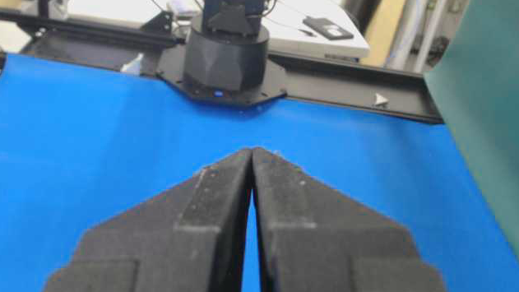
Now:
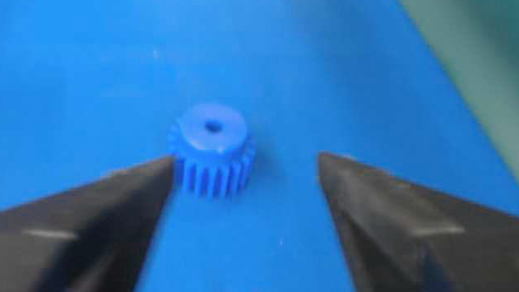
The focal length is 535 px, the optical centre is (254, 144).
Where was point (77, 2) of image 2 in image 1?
[215, 150]
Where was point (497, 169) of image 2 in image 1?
out of view
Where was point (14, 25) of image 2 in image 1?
[166, 162]
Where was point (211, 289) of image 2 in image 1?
out of view
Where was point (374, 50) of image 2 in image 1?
[459, 221]
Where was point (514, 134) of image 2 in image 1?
out of view
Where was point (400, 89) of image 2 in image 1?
[481, 259]
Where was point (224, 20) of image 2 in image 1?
[330, 179]
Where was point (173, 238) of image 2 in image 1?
out of view
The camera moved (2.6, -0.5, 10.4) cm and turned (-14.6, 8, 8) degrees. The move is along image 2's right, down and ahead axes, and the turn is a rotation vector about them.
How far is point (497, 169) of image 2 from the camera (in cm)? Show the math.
In image 1: out of view, so can't triangulate
Depth by eye ≈ 44.1 cm
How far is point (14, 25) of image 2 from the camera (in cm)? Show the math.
In image 1: (166, 162)
Lens distortion: small
With the camera's turn undone = (166, 162) rotated by (14.6, -8, -8) degrees = (78, 41)
Disparity in x = 78 - 14 = 64 px
Pixels from centre = 78 - 254 = -176 px
Depth = (focal length * move right - pixels from centre * move ahead) / disparity = (535 * 2.6 - (-176) * 10.4) / 64 = (1391 - (-1830.4)) / 64 = 3221.4 / 64 = 50.3 cm
